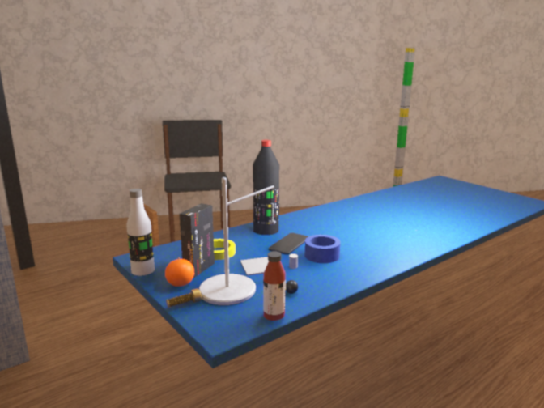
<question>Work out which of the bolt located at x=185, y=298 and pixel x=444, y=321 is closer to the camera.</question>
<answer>the bolt located at x=185, y=298</answer>
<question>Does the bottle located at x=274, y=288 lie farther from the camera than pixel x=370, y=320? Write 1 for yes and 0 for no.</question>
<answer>0</answer>
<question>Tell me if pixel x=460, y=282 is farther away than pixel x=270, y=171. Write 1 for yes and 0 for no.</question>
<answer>1</answer>
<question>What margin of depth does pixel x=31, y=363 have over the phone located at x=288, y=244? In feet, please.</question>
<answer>2.1 feet</answer>
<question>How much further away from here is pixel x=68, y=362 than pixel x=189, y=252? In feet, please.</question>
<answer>2.8 feet</answer>
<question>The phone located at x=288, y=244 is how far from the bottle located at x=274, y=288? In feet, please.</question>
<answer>1.4 feet</answer>
